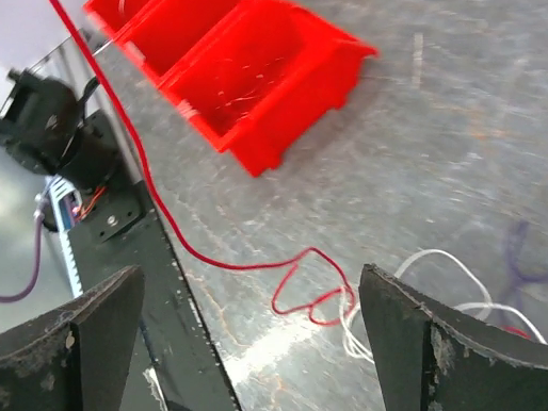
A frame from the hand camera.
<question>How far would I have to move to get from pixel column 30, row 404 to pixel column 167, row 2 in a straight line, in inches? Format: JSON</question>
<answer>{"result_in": 19.8}</answer>
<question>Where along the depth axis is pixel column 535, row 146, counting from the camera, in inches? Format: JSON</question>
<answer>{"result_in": 13.6}</answer>
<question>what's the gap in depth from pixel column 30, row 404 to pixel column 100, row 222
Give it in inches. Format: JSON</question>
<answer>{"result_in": 15.8}</answer>
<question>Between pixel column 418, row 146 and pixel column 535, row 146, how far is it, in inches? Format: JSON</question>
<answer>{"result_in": 3.5}</answer>
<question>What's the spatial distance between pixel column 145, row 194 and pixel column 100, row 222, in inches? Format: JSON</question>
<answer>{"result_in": 2.4}</answer>
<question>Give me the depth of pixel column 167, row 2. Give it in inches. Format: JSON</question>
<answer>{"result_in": 19.2}</answer>
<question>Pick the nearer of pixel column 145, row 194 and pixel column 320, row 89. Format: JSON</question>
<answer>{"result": "pixel column 320, row 89"}</answer>
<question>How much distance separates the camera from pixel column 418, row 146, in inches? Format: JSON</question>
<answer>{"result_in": 15.1}</answer>
